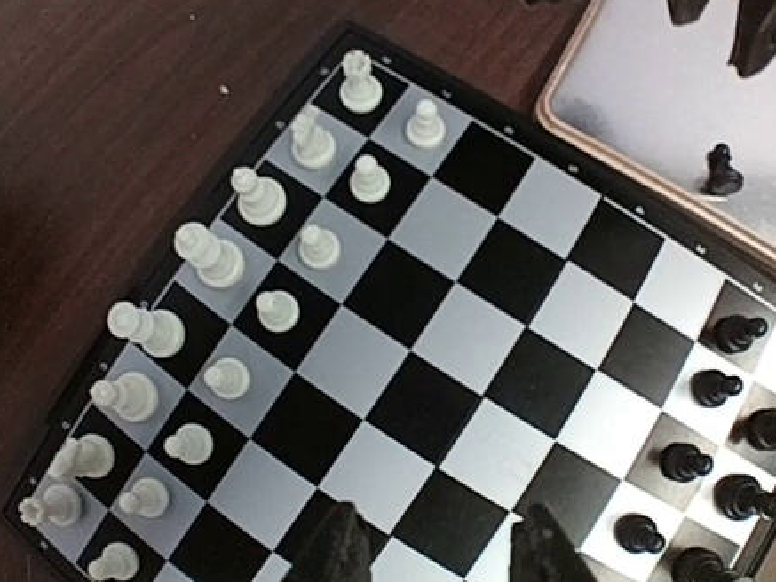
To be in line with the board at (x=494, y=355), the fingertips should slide 2.0 cm to the right.
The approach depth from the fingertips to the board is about 11.8 cm.
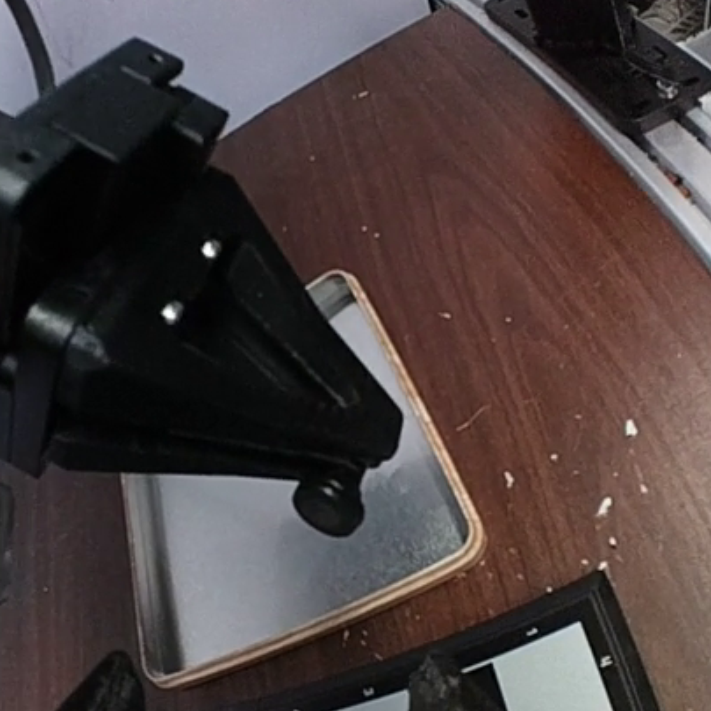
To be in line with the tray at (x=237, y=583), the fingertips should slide 1.8 cm to the left.
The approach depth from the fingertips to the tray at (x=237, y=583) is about 14.1 cm.
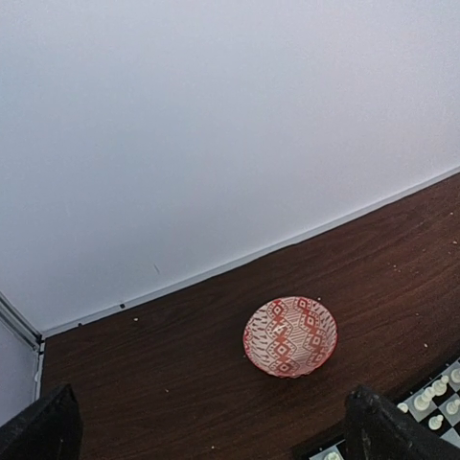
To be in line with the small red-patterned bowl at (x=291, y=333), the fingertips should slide 11.1 cm to the right.
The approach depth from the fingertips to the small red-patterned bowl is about 27.6 cm.
